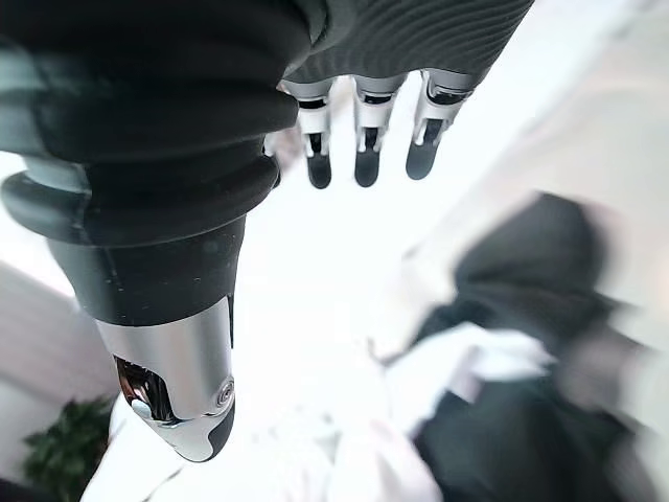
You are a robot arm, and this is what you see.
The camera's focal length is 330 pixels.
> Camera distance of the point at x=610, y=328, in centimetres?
23 centimetres
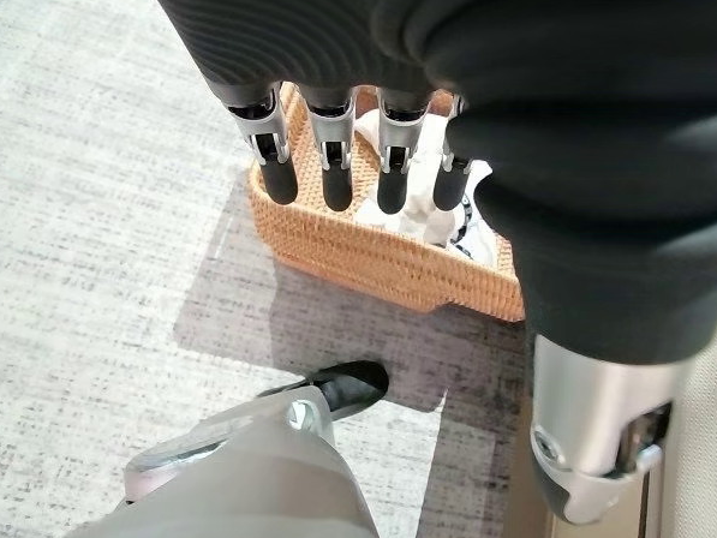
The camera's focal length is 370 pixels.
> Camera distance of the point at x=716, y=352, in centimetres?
33 centimetres
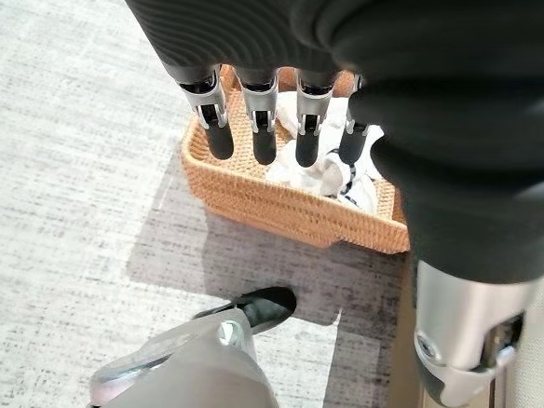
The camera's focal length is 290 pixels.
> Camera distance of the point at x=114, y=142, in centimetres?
57 centimetres
